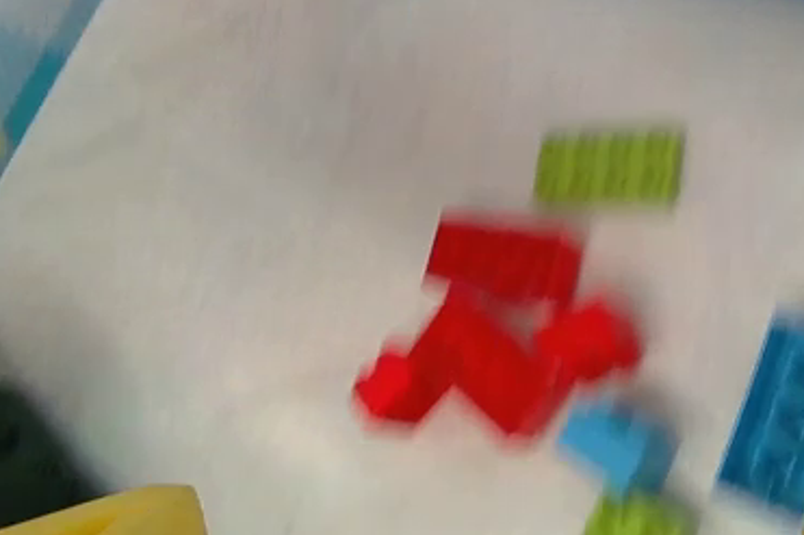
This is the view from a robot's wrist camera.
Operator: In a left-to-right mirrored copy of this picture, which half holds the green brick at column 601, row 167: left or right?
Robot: left
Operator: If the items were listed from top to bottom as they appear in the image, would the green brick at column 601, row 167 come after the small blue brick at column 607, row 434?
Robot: no
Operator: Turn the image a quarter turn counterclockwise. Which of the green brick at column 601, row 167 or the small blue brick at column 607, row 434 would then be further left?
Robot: the green brick
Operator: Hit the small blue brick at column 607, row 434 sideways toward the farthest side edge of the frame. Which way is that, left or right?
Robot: left
